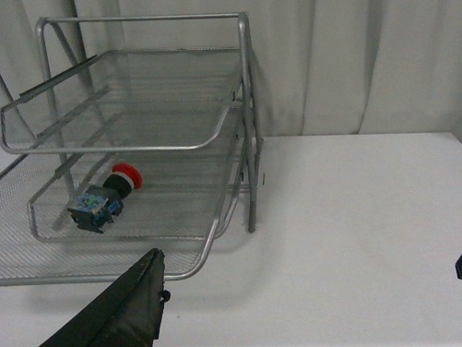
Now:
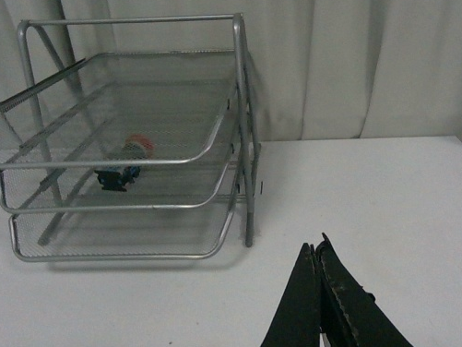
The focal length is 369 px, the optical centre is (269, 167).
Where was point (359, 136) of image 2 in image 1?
[357, 131]
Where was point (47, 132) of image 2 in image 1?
[62, 122]
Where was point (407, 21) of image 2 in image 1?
[403, 21]
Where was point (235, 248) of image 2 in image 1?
[238, 234]
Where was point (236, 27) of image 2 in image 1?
[241, 25]
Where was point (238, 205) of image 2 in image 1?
[241, 194]
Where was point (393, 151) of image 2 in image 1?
[390, 146]
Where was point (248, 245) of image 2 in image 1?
[251, 230]
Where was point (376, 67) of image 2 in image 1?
[374, 65]
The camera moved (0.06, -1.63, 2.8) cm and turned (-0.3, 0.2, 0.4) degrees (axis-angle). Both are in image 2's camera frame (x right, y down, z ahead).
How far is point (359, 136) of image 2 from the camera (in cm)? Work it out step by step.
Match in image 1: (357, 131)
Lens distortion: small
With the camera's turn undone = (357, 131) rotated by (0.3, -0.2, -0.4) degrees = (355, 128)
Disparity in y = 128 - 136 = -8 px, too small to triangulate
Depth: about 70.6 cm
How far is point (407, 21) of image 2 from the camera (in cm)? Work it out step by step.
Match in image 1: (403, 21)
Lens distortion: small
With the camera's turn undone = (403, 21) rotated by (0.3, -0.2, -0.4) degrees = (401, 18)
Disparity in x = 401 - 407 = -6 px, too small to triangulate
Depth: about 58.4 cm
